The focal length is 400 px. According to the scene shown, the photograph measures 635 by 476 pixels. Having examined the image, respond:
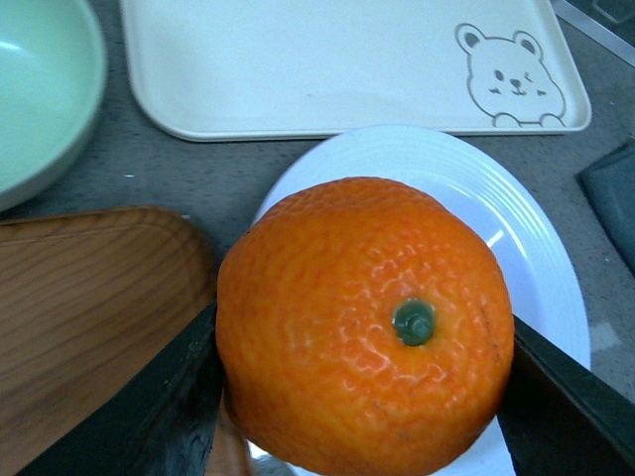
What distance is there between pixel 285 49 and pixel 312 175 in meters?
0.113

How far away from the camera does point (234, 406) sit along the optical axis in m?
0.084

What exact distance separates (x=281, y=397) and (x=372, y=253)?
0.031 m

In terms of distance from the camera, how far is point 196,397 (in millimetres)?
72

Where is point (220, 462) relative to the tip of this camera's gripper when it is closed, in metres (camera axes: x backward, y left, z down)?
(-0.074, 0.053, 0.080)

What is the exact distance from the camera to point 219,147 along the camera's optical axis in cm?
23.0

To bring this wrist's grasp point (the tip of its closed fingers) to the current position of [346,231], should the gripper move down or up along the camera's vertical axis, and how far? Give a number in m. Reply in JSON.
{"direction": "up", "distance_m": 0.021}

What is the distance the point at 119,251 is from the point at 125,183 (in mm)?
40

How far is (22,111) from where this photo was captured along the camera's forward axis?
0.188 m

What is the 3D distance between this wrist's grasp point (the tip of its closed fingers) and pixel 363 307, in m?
0.032

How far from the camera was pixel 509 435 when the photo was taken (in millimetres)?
85

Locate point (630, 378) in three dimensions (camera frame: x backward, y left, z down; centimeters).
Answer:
(-29.2, -23.3, 10.0)

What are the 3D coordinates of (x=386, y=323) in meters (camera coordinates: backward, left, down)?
(-0.071, -0.012, 0.014)

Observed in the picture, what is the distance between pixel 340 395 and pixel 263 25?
26.8 cm

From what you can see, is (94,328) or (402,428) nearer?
(402,428)

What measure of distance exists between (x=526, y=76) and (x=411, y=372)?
379mm

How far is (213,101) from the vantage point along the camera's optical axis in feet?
0.769

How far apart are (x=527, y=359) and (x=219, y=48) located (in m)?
0.247

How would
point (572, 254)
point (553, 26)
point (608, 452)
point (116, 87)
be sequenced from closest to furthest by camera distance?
1. point (608, 452)
2. point (116, 87)
3. point (572, 254)
4. point (553, 26)

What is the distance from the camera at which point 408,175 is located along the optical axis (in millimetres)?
238

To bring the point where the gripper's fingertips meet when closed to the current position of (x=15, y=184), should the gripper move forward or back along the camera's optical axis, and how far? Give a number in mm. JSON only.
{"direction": "forward", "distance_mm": 40}

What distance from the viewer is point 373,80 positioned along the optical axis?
28.8 cm

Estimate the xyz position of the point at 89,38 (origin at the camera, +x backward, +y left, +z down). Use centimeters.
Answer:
(-16.4, 9.5, -8.6)

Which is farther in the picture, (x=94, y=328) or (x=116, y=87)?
(x=116, y=87)

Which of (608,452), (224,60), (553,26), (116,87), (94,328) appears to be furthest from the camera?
(553,26)

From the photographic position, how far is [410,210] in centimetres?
8.1

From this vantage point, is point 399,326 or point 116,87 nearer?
point 399,326
